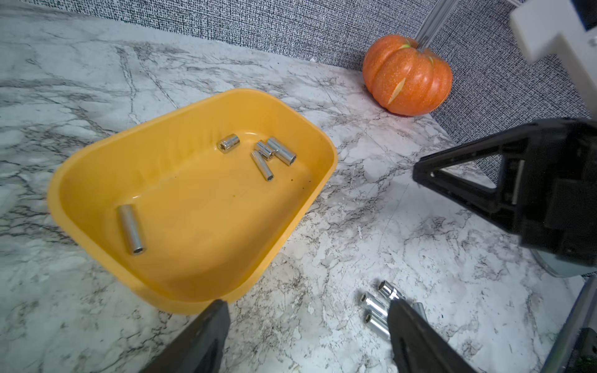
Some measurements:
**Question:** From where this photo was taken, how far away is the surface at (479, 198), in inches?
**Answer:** Its depth is about 6.1 inches.

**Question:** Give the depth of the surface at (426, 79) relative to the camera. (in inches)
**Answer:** It's roughly 17.4 inches from the lens.

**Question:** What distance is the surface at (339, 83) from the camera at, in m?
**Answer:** 0.509 meters or so.

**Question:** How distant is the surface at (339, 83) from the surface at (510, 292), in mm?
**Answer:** ~491 millimeters

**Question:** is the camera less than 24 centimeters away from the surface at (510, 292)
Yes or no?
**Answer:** no

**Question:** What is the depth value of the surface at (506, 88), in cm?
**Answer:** The surface at (506, 88) sits about 51.4 centimeters away.

